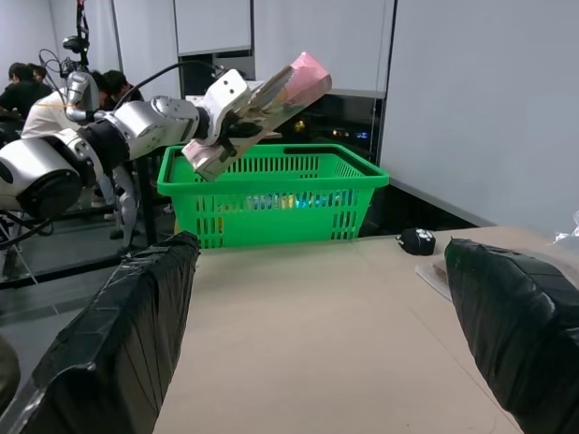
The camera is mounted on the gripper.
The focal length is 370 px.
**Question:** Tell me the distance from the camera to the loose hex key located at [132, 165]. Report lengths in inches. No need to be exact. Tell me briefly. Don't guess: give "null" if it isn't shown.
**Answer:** null

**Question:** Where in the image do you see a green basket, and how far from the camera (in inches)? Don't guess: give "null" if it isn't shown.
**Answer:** [269, 195], 24 inches

